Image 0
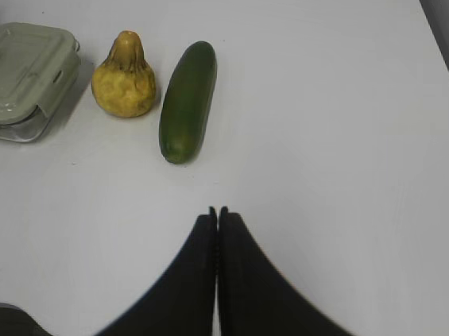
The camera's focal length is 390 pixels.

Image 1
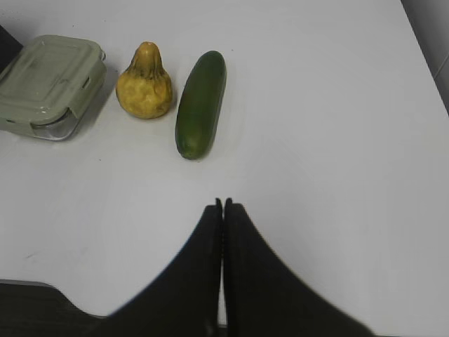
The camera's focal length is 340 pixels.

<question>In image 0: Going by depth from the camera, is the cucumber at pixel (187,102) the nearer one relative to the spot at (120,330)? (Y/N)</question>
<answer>N</answer>
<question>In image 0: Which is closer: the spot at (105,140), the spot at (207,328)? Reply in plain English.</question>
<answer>The spot at (207,328) is closer.</answer>
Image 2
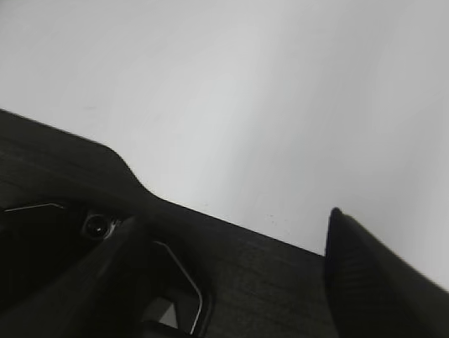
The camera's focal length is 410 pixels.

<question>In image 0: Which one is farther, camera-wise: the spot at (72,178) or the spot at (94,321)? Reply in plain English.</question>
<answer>That's the spot at (72,178).</answer>
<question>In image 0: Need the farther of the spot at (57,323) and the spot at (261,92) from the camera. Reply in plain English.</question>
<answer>the spot at (261,92)</answer>
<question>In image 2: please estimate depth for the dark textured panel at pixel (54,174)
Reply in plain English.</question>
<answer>About 44.1 in from the camera.</answer>
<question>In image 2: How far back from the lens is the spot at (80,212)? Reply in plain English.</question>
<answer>It's 43.3 in away.</answer>
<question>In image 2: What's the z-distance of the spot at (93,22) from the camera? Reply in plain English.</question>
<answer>It's roughly 13.6 in from the lens.</answer>
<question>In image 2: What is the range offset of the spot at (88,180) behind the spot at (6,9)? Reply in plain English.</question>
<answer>Estimated 30.1 in.</answer>
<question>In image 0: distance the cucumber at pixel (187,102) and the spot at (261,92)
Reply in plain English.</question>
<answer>approx 4.0 in</answer>
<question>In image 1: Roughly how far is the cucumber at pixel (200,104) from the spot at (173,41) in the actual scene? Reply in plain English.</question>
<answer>Estimated: 6.9 in.</answer>
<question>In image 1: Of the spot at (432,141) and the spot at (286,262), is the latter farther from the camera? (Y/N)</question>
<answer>N</answer>
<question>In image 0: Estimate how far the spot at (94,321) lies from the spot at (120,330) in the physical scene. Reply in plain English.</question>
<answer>Around 11.1 in, point to point.</answer>
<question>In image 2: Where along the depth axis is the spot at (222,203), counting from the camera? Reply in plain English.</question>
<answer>Estimated at 12.6 in.</answer>
